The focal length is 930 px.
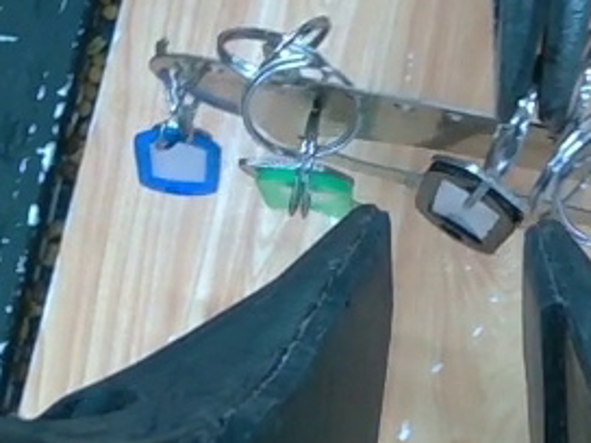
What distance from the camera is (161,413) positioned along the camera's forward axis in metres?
0.080

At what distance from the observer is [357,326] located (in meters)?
0.117

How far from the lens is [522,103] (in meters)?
0.149

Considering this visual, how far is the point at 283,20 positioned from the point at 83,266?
0.403 feet

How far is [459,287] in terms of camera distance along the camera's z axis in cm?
37.0

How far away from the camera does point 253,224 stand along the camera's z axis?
0.375m

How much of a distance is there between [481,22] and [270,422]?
337 mm

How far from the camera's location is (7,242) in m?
0.376

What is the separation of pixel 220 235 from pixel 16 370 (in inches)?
3.35

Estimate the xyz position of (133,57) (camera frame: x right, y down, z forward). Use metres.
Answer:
(-0.062, -0.066, 0.387)

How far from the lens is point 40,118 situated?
1.260ft

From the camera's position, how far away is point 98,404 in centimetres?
8.4

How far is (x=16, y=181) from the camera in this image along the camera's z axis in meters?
0.380

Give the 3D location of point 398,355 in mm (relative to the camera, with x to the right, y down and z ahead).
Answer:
(41, 51, 366)

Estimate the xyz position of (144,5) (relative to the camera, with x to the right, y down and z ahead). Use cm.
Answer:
(-6.0, -8.8, 39.2)
